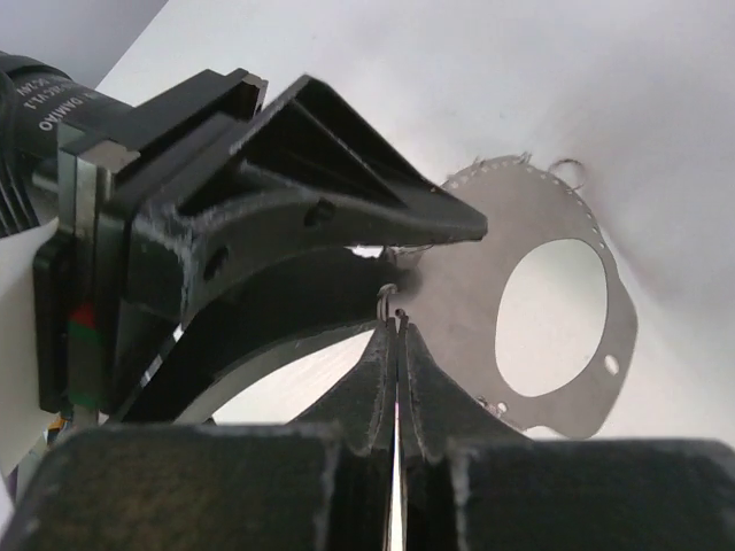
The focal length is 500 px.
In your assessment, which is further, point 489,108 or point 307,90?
point 489,108

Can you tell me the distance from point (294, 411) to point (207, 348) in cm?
21.1

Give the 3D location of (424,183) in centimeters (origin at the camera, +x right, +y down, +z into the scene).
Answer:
(2.0, -3.2, 17.0)

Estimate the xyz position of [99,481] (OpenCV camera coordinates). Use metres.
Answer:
(-0.017, 0.013, 0.032)

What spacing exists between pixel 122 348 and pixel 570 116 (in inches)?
10.62

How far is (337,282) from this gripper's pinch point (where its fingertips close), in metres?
0.04

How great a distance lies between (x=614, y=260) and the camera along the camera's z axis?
0.855 feet

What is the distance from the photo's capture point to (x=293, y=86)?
0.15 m

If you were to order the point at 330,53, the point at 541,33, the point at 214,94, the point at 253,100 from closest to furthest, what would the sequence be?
the point at 214,94, the point at 253,100, the point at 541,33, the point at 330,53

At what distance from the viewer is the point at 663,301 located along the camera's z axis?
0.25 meters

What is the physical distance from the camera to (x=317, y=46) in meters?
0.39

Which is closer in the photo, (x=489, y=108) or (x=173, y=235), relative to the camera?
(x=173, y=235)

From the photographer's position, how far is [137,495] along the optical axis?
3.1 centimetres

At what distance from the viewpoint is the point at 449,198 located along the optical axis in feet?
0.57

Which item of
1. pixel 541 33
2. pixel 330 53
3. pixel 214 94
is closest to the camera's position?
pixel 214 94

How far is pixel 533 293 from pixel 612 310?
1.69 inches

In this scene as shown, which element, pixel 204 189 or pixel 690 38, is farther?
pixel 690 38

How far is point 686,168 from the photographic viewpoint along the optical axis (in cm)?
25.2

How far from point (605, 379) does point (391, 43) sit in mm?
270

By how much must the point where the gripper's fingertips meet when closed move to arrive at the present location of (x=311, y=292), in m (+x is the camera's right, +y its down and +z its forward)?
(-0.028, -0.011, 0.020)

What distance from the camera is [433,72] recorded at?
13.22 inches

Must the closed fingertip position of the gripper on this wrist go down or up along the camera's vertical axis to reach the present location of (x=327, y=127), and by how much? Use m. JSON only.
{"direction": "up", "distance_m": 0.062}

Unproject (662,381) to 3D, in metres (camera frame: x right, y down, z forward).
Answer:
(0.149, 0.054, 0.240)

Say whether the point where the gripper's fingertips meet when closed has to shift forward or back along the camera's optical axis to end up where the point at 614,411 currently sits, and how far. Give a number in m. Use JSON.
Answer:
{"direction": "forward", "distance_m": 0.098}

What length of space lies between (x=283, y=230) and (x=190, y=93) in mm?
47

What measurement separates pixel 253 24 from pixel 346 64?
0.12m

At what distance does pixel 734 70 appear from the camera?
249mm
